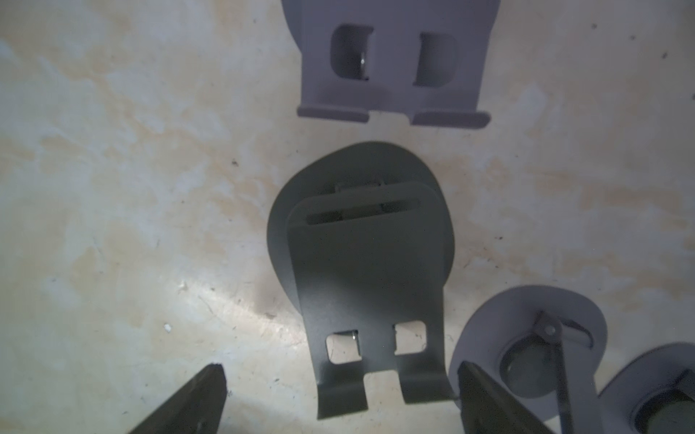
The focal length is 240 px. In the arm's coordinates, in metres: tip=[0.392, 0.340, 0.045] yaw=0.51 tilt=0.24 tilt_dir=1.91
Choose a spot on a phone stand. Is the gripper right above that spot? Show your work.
Phone stand: pixel (361, 271)
Where the gripper would land: (342, 326)
Offset right in the image: about 0.007 m
Offset up in the image: about 0.034 m
Image right, in the arm's axes = (cos(yaw), sin(yaw)) = (cos(0.51), sin(0.51)) = (0.873, 0.488)
Image up, in the arm's axes = (-sin(yaw), cos(yaw)) = (-0.488, 0.873)
Move = offset right * image right + offset up * image up = 0.007 * (0.873, 0.488) + 0.034 * (-0.488, 0.873) = (-0.010, 0.033) m
Goal = tip + move = (0.392, 0.340) + (-0.010, 0.033) = (0.382, 0.373) m
Distance to move = sqrt((-0.010)^2 + 0.033^2) = 0.034 m
Lined up (within 0.02 m)? 0.034 >= 0.02, so no
